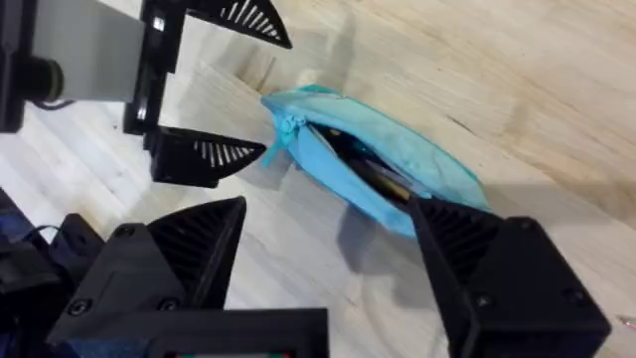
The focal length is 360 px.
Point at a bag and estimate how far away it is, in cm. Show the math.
Position in the image: (361, 153)
Opposite edges: (351, 202), (393, 120)
Apparent size = sqrt((393 - 351)**2 + (202 - 120)**2) = 92 px
Physical size ~ 8.7 cm
Depth = focal length * physical size / apparent size = 360 * 8.7 / 92 = 34.0 cm
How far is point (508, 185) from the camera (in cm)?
33.5
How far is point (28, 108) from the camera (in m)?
0.566
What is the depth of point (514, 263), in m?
0.121
